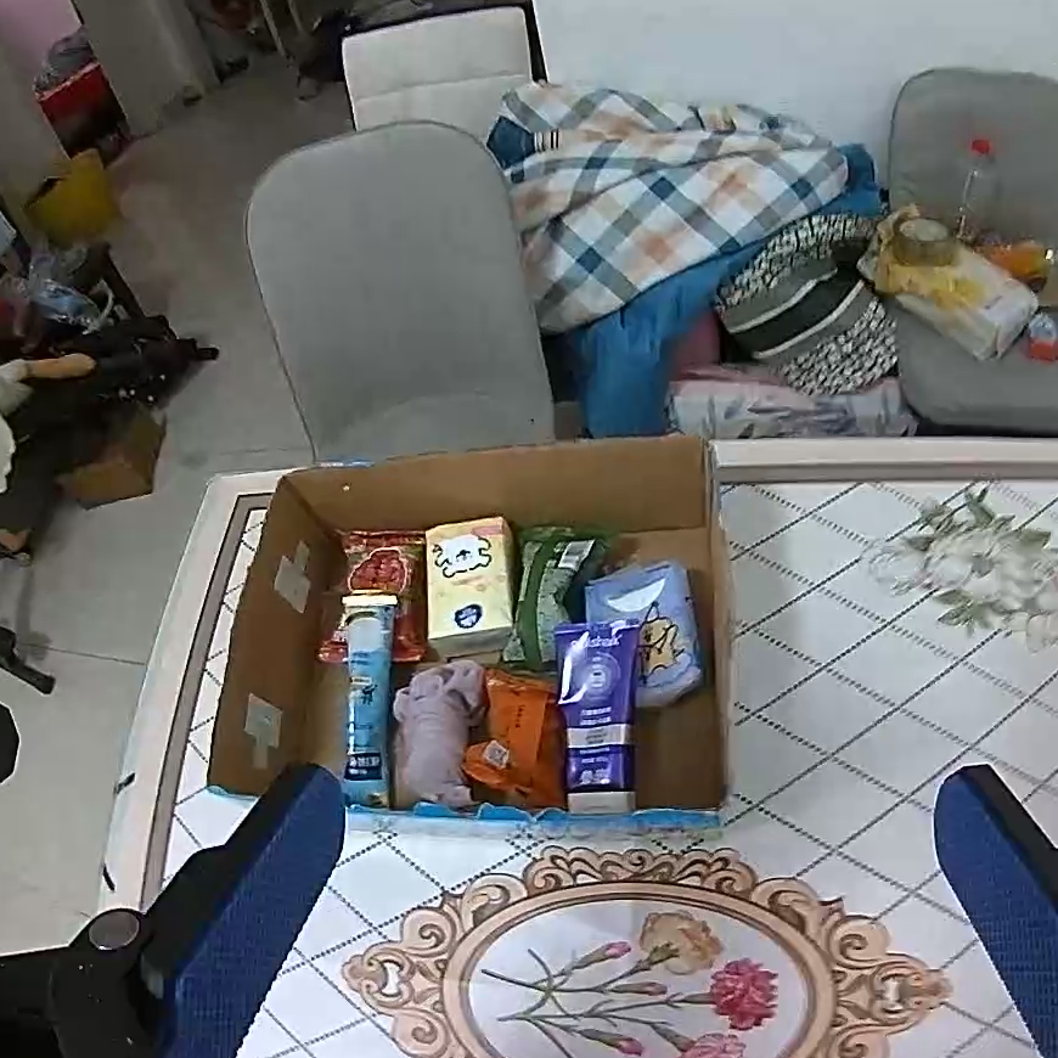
[request] If a tape measure were stretched from the purple tube to the purple plush toy, which way would it unroll in the image, right or left?
[reply] Left.
[request] If the purple tube were turned to face the purple plush toy, would it be facing to the left or right in the photo?
[reply] Left.
